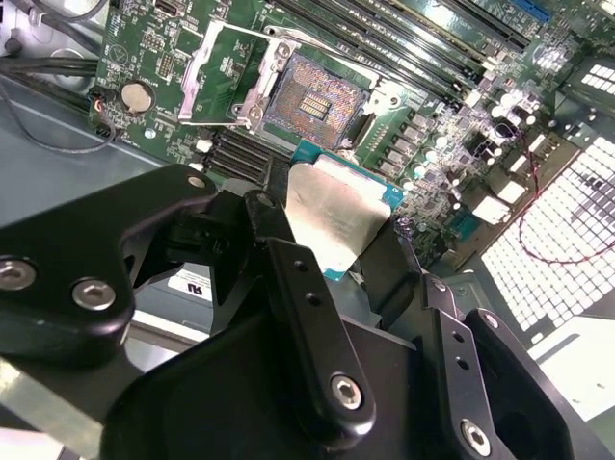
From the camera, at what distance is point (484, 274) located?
285mm

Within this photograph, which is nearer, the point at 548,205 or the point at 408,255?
the point at 408,255

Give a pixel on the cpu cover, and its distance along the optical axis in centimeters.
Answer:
(207,82), 25.9 centimeters

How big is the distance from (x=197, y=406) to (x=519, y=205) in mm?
283

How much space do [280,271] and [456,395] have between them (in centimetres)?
4.4

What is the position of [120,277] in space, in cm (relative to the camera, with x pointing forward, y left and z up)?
(6.6, 3.3, -0.8)

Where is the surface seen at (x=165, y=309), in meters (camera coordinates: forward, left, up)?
(0.185, 0.069, -0.039)

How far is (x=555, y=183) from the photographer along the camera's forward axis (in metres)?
0.26

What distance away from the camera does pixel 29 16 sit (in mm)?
246

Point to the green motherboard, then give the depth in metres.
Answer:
(452,104), 0.257 metres

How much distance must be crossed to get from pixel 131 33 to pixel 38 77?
0.09 m

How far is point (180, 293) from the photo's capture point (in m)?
0.21

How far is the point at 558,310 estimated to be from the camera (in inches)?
8.64

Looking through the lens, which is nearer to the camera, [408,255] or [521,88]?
[408,255]

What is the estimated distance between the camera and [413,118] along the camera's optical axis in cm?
26.5

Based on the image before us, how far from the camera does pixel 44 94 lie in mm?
279

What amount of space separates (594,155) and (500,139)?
5.8 centimetres

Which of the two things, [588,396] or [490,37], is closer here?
[490,37]

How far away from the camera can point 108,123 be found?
0.889 ft
